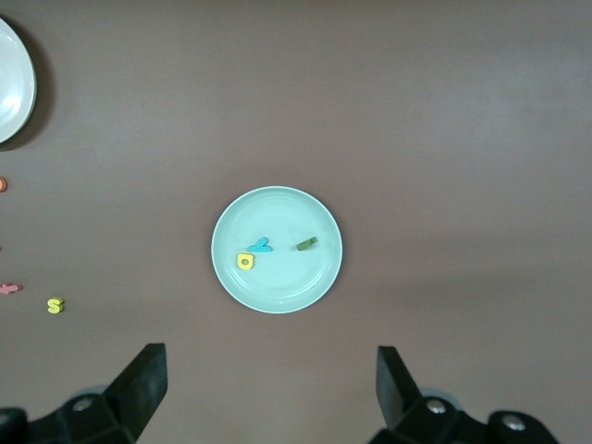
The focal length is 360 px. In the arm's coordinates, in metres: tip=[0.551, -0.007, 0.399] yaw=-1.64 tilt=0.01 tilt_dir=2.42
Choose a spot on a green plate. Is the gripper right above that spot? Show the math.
Green plate: pixel (277, 288)
Spot straight below the gripper: (290, 229)
Error right in the image ~ -0.024 m
Error up in the image ~ -0.094 m
Image right, in the arm's axes = (cos(yaw), sin(yaw)) = (cos(-1.64), sin(-1.64)) = (-0.069, -0.998)
Image up, in the arm's axes = (-sin(yaw), cos(yaw)) = (0.998, -0.069)
Move = error right * image right + error up * image up = -0.024 * (-0.069, -0.998) + (-0.094) * (0.998, -0.069) = (-0.092, 0.030) m
Goal = tip + move = (0.551, -0.007) + (-0.092, 0.030) = (0.459, 0.023) m
Length of the move = sqrt((-0.092)**2 + 0.030**2) = 0.097 m
Lined up (within 0.02 m)? 0.097 >= 0.02, so no
